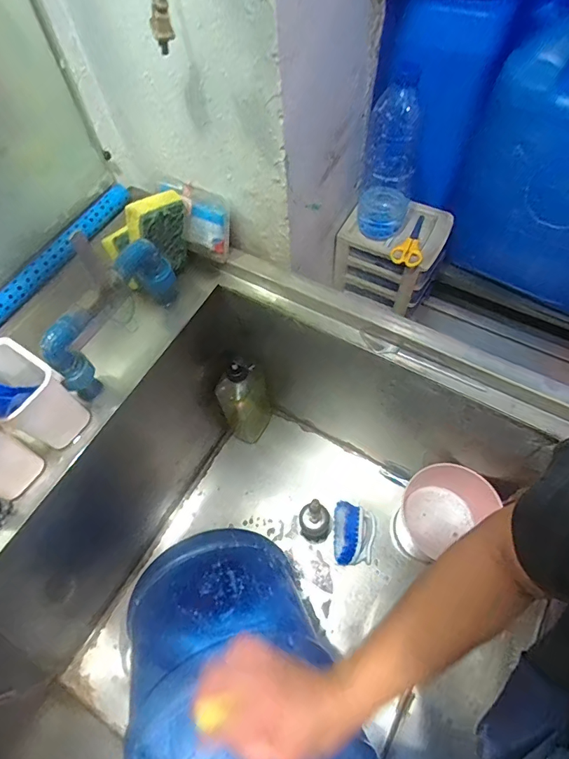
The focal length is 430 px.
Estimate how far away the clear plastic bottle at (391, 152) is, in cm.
64.9
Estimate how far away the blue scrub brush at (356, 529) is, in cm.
80.4
